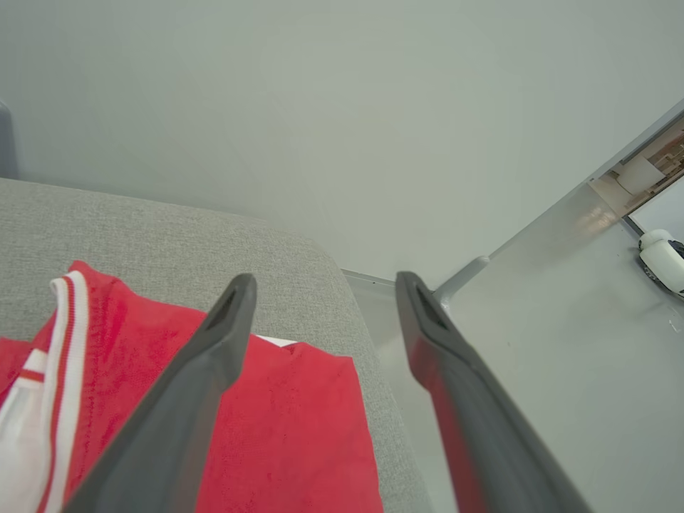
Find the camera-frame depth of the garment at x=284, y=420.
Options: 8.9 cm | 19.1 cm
19.1 cm

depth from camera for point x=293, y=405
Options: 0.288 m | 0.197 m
0.197 m

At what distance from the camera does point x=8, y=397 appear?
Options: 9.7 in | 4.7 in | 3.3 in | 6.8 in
4.7 in

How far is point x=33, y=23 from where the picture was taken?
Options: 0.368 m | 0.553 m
0.368 m

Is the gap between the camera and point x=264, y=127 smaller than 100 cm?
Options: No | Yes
Yes

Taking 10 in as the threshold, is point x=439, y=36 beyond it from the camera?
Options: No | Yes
Yes

